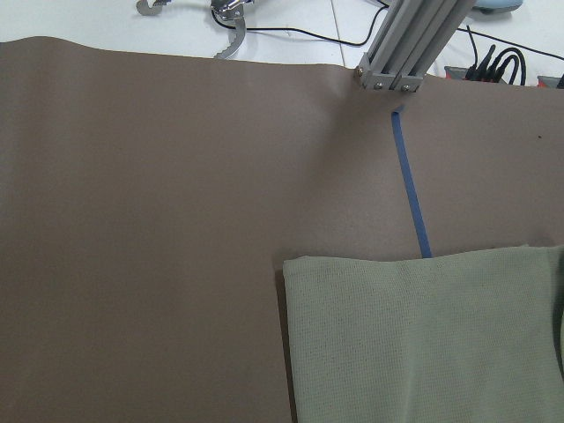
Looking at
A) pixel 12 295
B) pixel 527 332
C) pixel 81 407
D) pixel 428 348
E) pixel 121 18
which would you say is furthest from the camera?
pixel 121 18

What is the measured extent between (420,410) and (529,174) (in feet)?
0.95

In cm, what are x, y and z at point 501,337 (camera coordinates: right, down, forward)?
(19.3, 10.8, 35.9)

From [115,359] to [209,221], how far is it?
12.7cm

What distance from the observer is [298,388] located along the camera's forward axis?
0.31 meters

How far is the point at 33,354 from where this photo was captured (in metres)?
0.28

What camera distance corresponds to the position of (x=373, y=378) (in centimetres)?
32.1

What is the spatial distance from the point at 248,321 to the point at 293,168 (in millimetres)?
150

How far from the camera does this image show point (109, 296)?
311 millimetres

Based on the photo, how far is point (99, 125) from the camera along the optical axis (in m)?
0.37

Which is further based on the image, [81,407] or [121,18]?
[121,18]

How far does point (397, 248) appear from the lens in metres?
0.38

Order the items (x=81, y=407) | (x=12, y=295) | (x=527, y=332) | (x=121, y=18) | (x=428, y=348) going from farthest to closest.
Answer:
(x=121, y=18)
(x=527, y=332)
(x=428, y=348)
(x=12, y=295)
(x=81, y=407)

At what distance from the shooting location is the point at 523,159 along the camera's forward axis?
0.46 metres

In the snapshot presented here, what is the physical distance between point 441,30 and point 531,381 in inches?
12.80

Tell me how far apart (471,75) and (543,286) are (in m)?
0.34

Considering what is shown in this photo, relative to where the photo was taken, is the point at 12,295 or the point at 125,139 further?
the point at 125,139

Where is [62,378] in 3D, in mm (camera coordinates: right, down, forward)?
(-152, 114, 282)

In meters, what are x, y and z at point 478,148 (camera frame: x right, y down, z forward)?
(0.216, -0.072, 0.452)

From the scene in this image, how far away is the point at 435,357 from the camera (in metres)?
0.34

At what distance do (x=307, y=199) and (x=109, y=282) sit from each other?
0.596ft

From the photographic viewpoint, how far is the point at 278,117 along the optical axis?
414 millimetres

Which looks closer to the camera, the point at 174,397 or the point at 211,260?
the point at 174,397
